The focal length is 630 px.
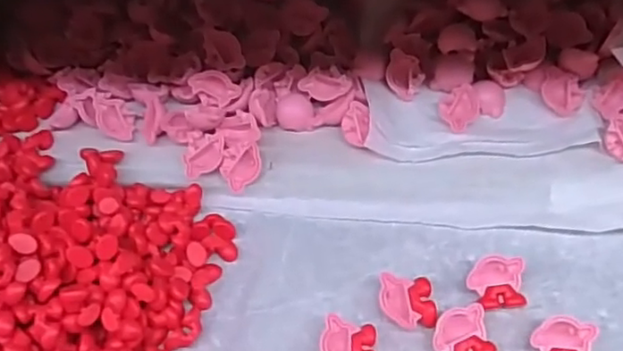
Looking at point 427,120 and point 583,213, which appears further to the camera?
point 427,120

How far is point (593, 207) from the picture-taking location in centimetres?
42.5

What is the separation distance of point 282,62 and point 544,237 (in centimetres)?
22.9

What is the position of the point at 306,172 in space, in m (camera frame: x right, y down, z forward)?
(-0.004, -0.002, 0.461)

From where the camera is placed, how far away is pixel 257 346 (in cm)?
40.0

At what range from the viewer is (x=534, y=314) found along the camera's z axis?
40.2 cm

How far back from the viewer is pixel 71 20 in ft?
1.664

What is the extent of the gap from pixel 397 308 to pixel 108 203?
8.17 inches

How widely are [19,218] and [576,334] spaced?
1.159ft

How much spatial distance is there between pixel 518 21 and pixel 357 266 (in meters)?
0.224

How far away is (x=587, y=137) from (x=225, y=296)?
0.885ft

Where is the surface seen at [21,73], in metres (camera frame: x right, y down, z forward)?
(-0.236, -0.083, 0.512)

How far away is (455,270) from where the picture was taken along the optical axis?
0.424 meters

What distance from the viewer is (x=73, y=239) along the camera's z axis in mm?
408

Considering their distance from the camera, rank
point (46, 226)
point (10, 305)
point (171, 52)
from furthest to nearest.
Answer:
point (171, 52), point (46, 226), point (10, 305)

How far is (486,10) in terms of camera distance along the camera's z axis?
480mm

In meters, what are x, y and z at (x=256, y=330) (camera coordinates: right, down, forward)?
(-0.035, 0.099, 0.406)

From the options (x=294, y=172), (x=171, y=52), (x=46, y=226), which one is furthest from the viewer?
(x=171, y=52)

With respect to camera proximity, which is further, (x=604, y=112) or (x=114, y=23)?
(x=114, y=23)

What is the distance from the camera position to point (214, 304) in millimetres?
424

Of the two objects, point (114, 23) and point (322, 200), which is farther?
point (114, 23)

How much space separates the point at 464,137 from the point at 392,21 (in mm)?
116

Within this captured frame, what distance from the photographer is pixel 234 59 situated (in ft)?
1.587
